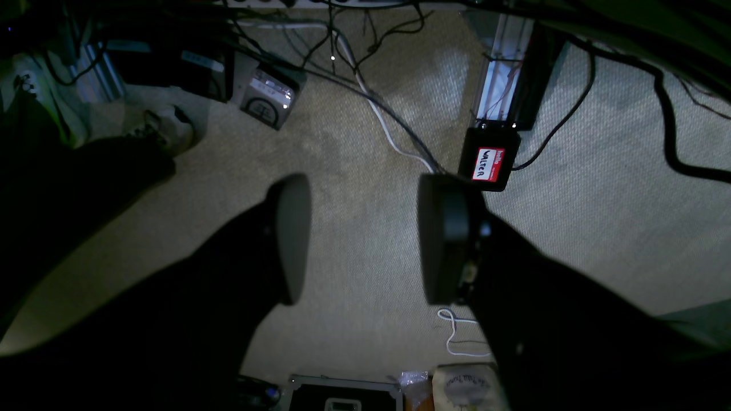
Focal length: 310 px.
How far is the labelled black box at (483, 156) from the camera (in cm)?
59.6
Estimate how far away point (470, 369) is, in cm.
106.9
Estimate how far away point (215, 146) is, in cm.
74.7
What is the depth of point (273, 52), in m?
0.619
